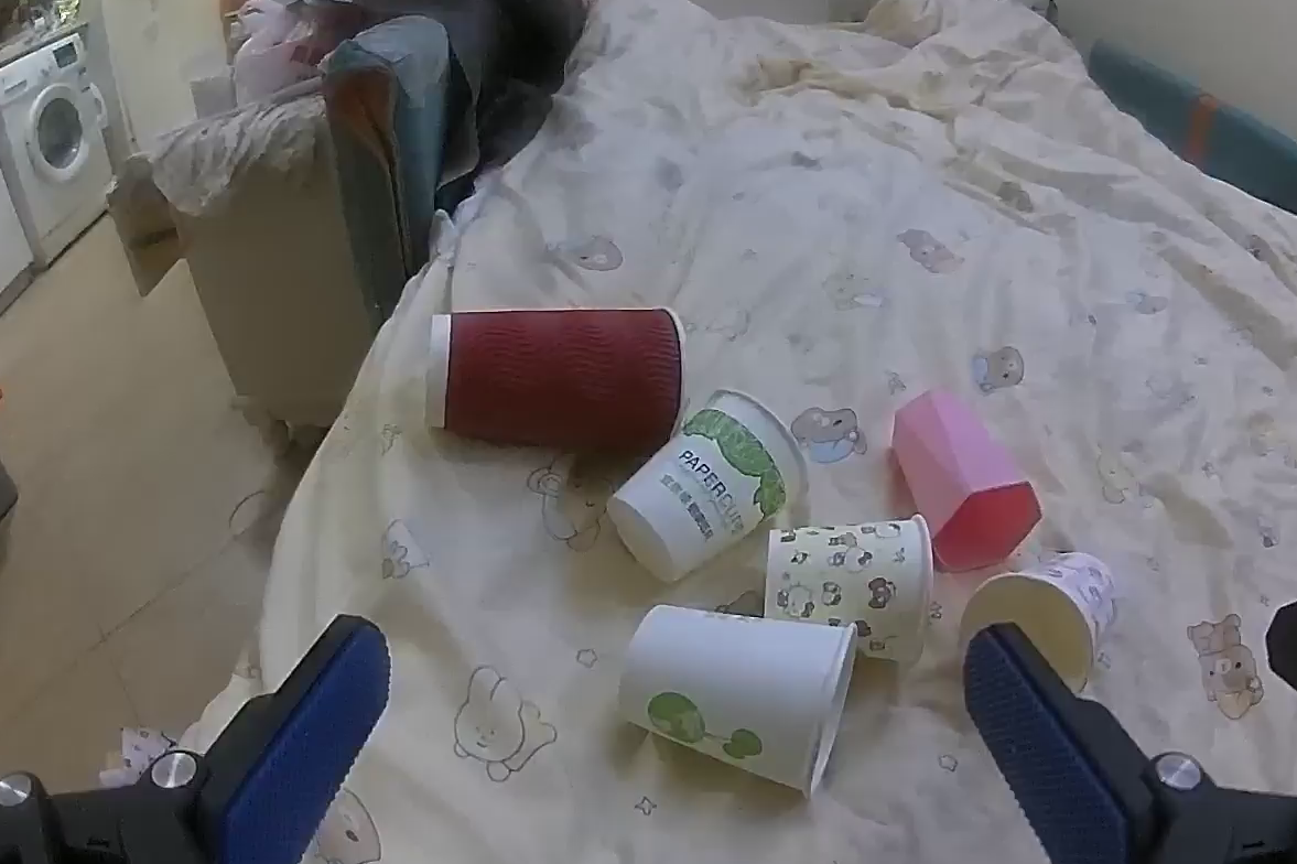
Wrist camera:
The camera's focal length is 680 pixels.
Were the bear-print cup at (844, 576) exchanged with an item placed at the very middle of the picture, in which direction, left or right, would the item be carried?
right

Where should a text box go to avoid covering the bear-print cup at (844, 576), left or right?
left

